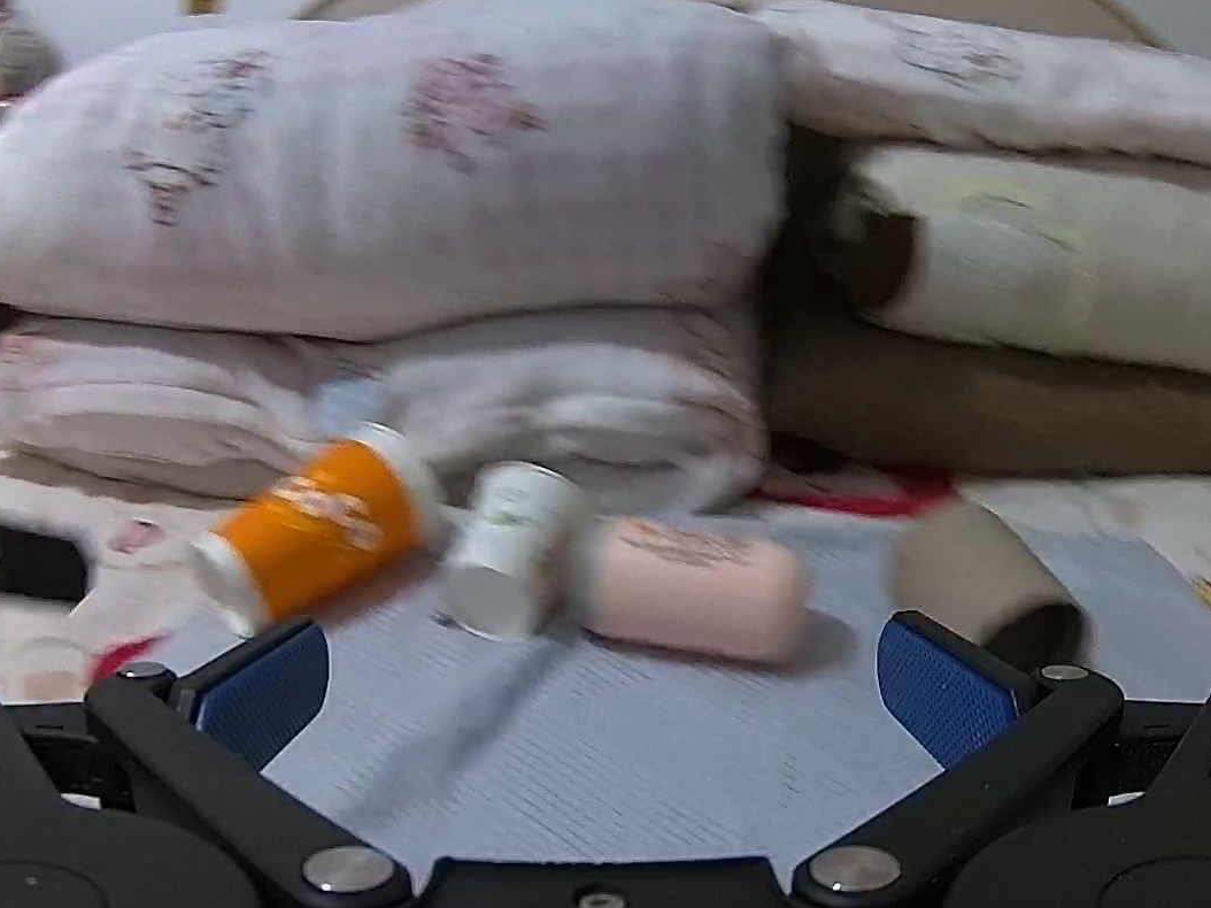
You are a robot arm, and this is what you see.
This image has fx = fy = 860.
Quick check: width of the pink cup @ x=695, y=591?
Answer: 62mm
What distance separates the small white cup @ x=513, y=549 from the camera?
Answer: 434mm
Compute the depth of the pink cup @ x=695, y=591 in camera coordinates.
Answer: 406mm
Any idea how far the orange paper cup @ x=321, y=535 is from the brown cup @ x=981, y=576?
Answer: 343mm
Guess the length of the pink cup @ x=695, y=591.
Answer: 114mm
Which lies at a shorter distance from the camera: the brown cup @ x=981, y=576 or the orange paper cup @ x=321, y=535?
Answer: the brown cup
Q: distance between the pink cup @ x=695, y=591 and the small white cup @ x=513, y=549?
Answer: 96mm
